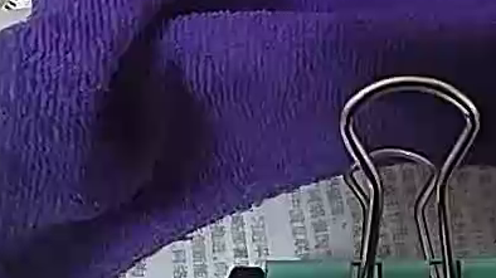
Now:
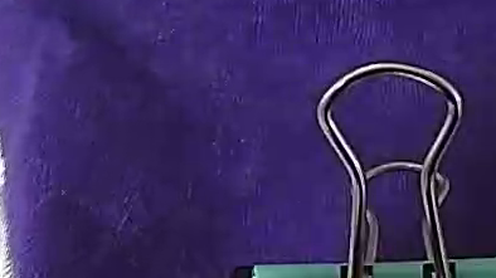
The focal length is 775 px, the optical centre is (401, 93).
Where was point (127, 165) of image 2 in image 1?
out of view
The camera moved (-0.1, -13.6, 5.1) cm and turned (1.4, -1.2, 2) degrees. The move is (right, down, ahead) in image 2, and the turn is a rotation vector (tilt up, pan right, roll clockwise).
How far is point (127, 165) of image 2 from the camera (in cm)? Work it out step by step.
Match in image 1: out of view, so can't triangulate
Depth by eye: about 17.0 cm
